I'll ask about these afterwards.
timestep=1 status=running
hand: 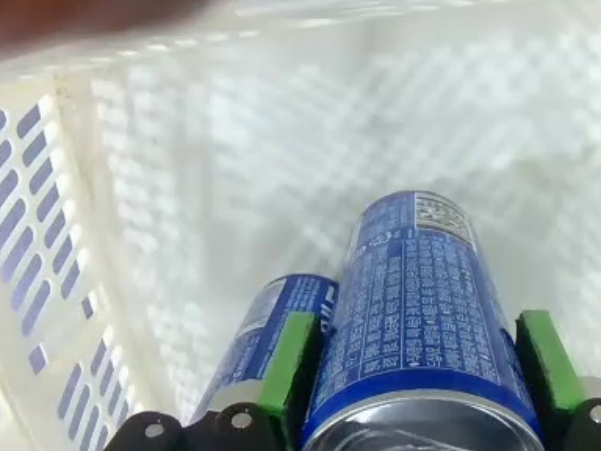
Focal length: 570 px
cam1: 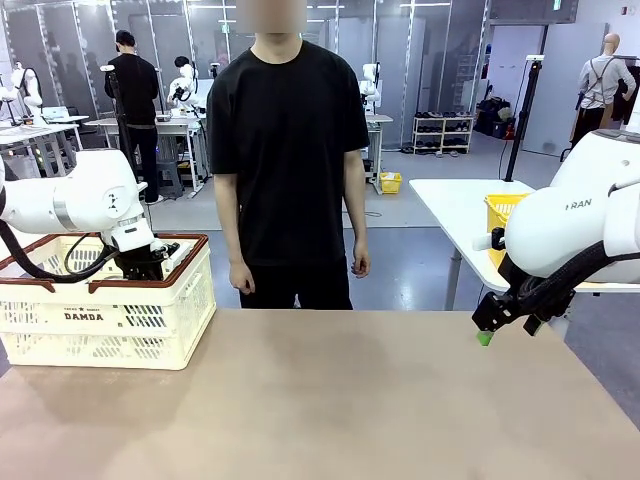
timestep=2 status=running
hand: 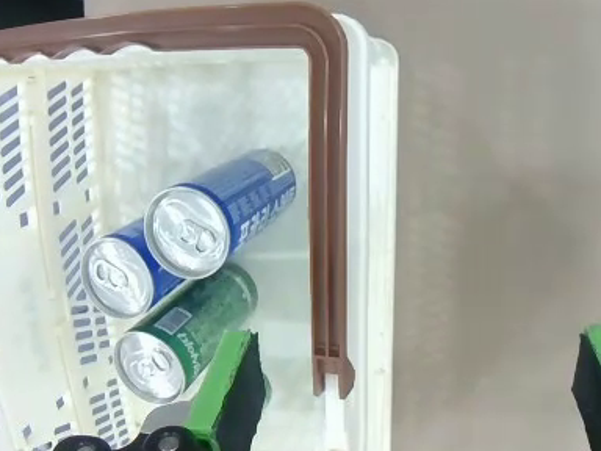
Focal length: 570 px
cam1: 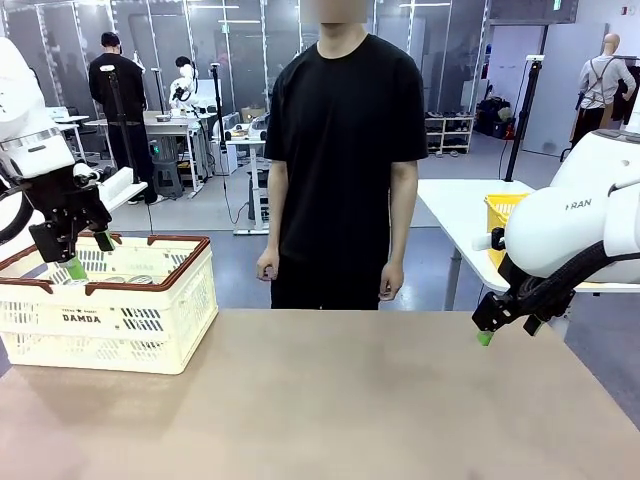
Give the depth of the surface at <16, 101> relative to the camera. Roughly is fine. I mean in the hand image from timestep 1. 20 cm.
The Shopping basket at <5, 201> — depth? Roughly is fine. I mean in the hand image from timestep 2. 35 cm.
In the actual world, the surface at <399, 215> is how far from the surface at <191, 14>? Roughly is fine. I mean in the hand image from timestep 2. 25 cm.
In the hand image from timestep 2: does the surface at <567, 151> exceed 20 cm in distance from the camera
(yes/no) Yes.
